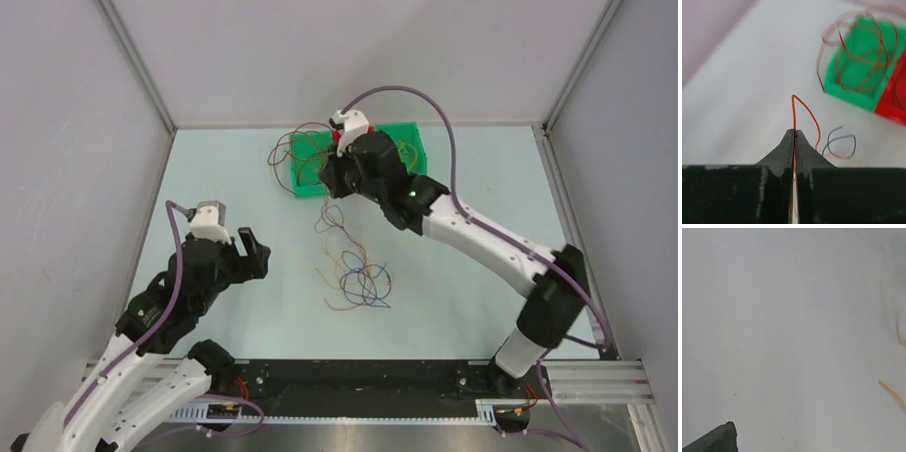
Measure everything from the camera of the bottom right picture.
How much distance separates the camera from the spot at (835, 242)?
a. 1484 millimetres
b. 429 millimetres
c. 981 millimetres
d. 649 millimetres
b. 429 millimetres
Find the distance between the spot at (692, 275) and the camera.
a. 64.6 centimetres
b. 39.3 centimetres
b. 39.3 centimetres
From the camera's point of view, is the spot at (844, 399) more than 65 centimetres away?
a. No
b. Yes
a. No
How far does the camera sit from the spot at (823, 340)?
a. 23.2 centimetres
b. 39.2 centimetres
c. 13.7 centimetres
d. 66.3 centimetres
b. 39.2 centimetres
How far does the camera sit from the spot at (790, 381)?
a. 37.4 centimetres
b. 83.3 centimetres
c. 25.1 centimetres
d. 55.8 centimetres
a. 37.4 centimetres
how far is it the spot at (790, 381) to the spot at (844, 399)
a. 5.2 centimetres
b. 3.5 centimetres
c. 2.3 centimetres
a. 5.2 centimetres
